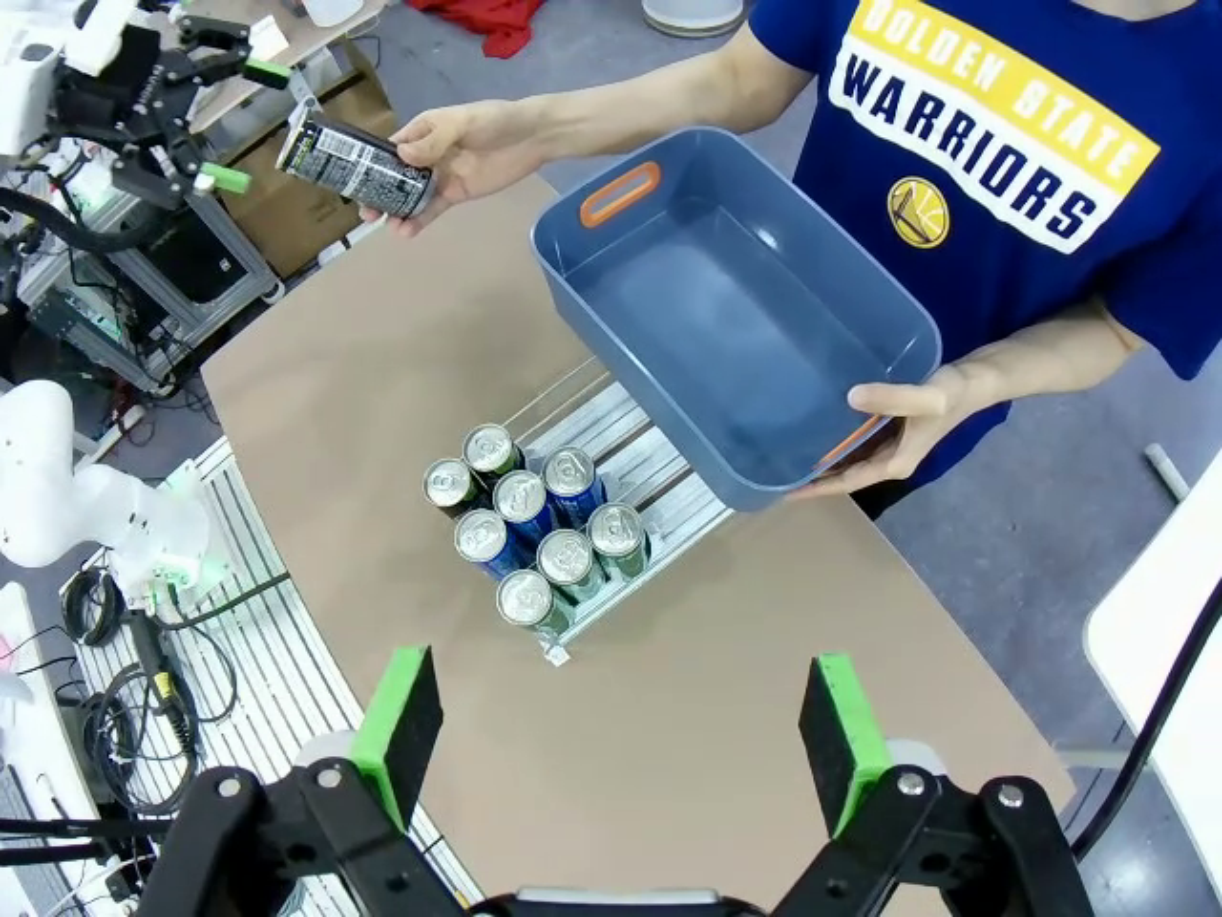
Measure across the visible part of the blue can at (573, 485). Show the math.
Real size ≈ 4.5 cm
Endpoints: (555, 498), (594, 472)
Size in the image = sqrt((594 - 555)^2 + (498 - 472)^2) = 47 px
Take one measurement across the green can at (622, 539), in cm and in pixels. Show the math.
Real size ≈ 4.9 cm
Endpoints: (596, 553), (644, 529)
Size in the image = sqrt((644 - 596)^2 + (553 - 529)^2) = 54 px
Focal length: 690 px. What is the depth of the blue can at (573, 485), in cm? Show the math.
Distance from the camera = focal length * real size / size in the image = 690 * 4.5 / 47 = 66.1 cm
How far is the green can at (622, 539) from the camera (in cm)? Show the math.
Distance from the camera = focal length * real size / size in the image = 690 * 4.9 / 54 = 62.6 cm
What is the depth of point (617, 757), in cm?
69.4
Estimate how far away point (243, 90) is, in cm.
136.9
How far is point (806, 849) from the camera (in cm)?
63.6
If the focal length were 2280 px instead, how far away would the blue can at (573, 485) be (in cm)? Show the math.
Distance from the camera = focal length * real size / size in the image = 2280 * 4.5 / 47 = 218.3 cm
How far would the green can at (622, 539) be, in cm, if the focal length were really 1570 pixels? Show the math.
Distance from the camera = focal length * real size / size in the image = 1570 * 4.9 / 54 = 142.5 cm
